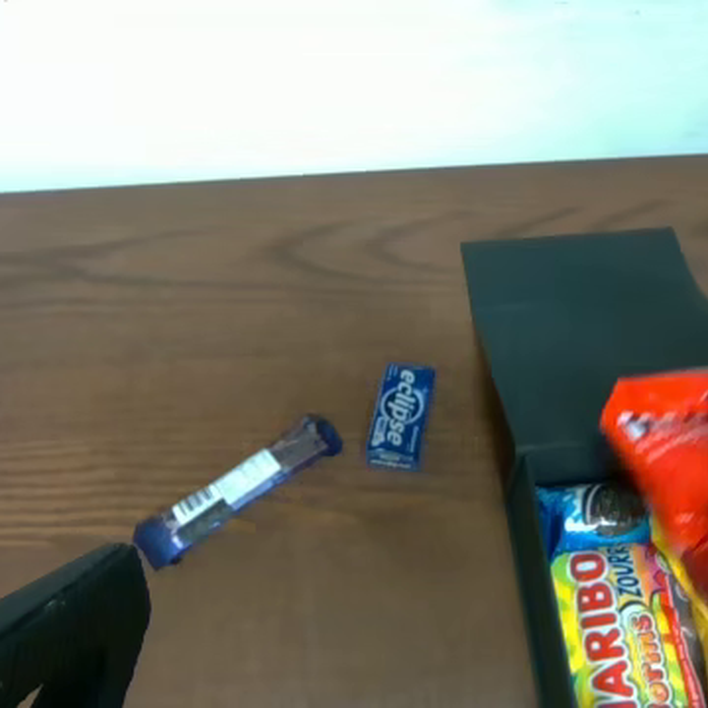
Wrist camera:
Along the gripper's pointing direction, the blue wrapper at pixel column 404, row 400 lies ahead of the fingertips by 33.5 cm.
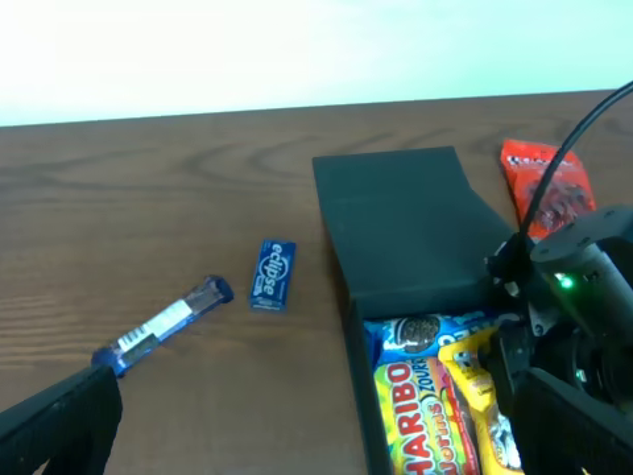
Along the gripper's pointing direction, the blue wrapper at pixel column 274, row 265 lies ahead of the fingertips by 33.3 cm.
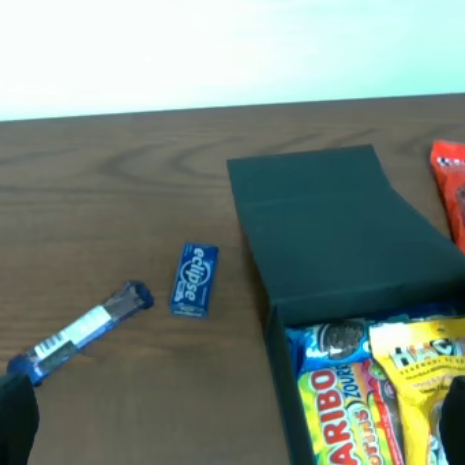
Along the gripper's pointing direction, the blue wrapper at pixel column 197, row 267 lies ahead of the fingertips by 33.6 cm.
